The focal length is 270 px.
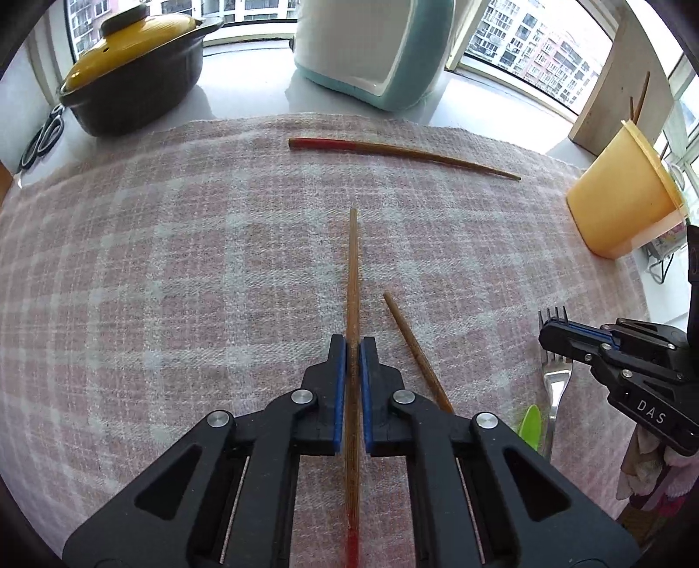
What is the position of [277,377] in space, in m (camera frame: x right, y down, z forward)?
(-0.035, 0.048, 0.119)

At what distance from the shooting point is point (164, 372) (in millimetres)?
106

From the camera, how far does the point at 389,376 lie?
0.092 m

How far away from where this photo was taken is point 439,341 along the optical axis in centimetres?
14.2

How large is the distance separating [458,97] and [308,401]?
38.4 centimetres

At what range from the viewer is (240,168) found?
16.1 centimetres

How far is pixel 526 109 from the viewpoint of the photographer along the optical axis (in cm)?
35.9

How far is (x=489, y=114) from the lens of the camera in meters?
0.286

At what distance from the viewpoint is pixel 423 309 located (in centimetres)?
14.7

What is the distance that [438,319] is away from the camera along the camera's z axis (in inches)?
5.78

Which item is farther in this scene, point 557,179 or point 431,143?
point 557,179

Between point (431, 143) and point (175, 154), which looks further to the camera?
point (431, 143)

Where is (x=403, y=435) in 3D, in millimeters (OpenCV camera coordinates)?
(15, 46, 66)

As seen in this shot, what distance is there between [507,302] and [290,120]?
21.4 centimetres

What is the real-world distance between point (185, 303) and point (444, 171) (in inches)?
8.09

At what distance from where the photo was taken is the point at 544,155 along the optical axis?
0.900 ft

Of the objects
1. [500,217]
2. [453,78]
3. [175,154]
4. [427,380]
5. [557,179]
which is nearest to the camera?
[427,380]

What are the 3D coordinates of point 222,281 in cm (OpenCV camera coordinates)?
(-6.7, 0.3, 13.1)

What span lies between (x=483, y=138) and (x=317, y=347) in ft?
0.886

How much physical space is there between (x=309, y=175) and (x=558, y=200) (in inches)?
11.00

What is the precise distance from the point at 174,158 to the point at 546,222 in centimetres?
33.0

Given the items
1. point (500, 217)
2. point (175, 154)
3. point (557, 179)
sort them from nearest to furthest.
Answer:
point (175, 154) → point (500, 217) → point (557, 179)
